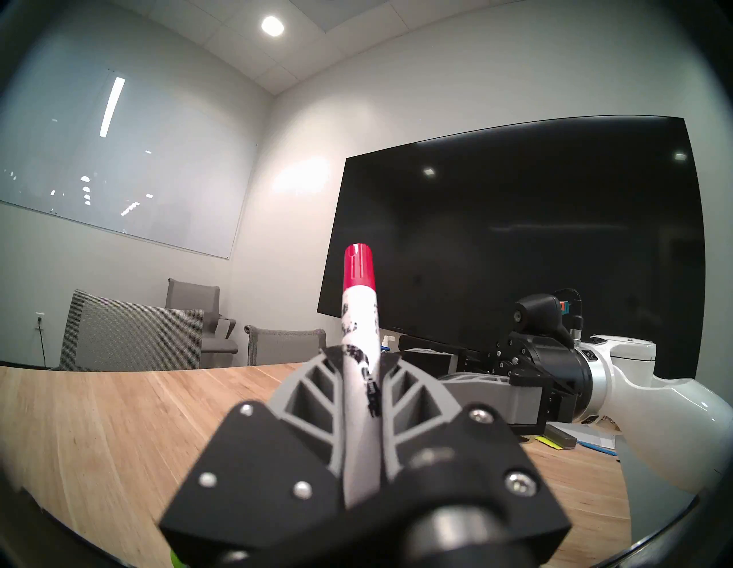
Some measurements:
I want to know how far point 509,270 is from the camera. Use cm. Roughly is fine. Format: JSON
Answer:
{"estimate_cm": 102}
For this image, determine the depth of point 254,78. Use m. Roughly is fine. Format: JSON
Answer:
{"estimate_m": 2.48}
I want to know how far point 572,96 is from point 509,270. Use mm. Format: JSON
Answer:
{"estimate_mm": 900}
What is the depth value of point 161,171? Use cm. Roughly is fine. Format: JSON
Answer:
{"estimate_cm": 202}
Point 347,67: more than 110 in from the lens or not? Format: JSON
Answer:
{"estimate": false}
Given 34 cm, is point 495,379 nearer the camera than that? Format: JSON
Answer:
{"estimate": true}
